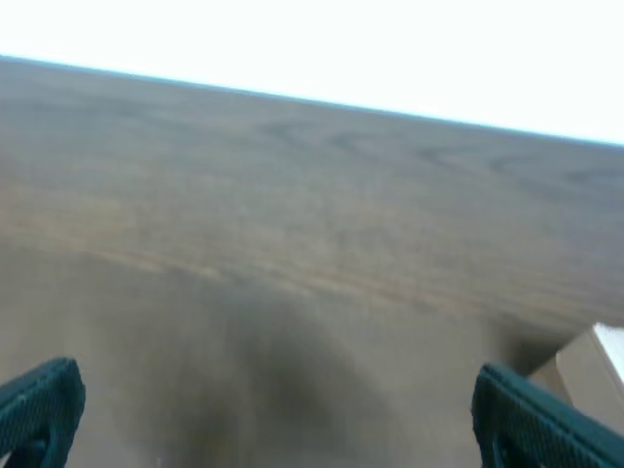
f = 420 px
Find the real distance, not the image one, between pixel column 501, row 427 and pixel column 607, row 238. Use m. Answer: Around 0.504 m
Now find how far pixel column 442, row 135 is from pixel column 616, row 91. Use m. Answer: Around 0.237 m
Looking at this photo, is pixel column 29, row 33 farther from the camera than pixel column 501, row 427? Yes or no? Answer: Yes
